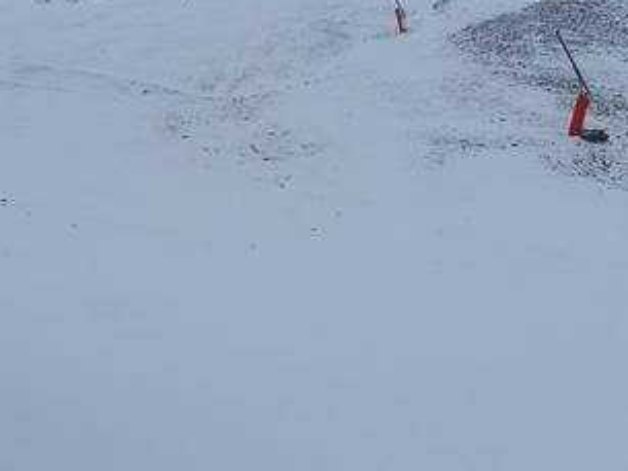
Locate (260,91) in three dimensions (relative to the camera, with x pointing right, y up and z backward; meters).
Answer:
(-1.72, 4.66, -32.53)

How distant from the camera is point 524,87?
30.3 metres

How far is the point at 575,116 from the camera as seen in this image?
26.2 metres

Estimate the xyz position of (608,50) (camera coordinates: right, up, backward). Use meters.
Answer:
(9.91, 6.23, -33.62)

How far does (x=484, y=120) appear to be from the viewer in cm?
2778

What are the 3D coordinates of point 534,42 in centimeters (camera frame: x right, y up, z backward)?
(755, 663, -3426)

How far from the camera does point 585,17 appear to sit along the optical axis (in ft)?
119

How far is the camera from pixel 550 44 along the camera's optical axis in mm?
34098

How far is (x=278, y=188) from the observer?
24.3 m

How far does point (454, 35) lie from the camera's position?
35.4 m

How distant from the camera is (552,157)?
25.0m

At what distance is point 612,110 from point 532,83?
10.3 feet

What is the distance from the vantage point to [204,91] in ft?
109
